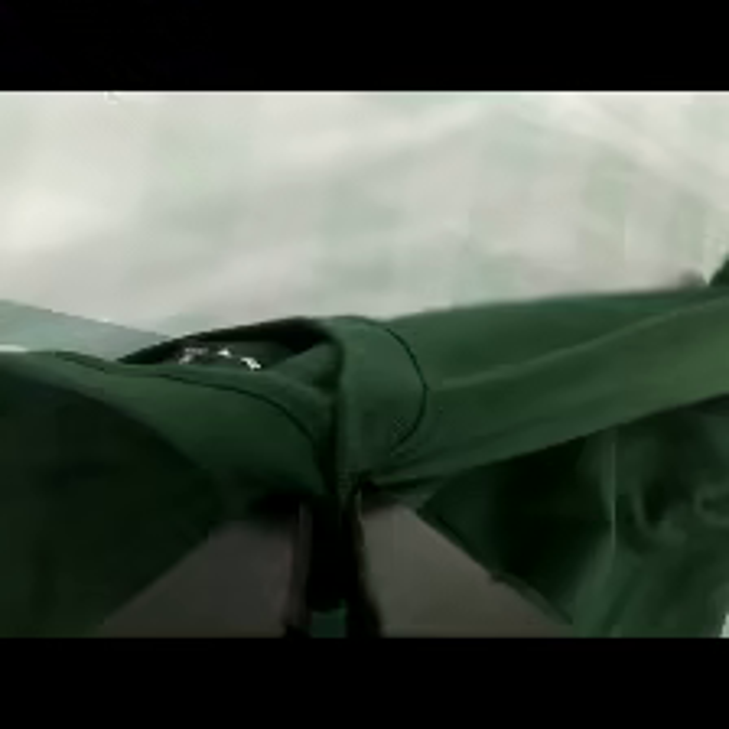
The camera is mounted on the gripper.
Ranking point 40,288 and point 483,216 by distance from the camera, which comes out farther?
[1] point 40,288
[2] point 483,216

[2] point 483,216

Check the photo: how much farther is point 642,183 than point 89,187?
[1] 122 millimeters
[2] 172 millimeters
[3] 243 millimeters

[2] 172 millimeters

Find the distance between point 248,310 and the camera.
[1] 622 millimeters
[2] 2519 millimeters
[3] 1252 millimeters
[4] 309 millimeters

[4] 309 millimeters

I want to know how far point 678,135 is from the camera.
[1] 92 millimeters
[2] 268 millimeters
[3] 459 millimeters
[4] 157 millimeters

[3] 459 millimeters

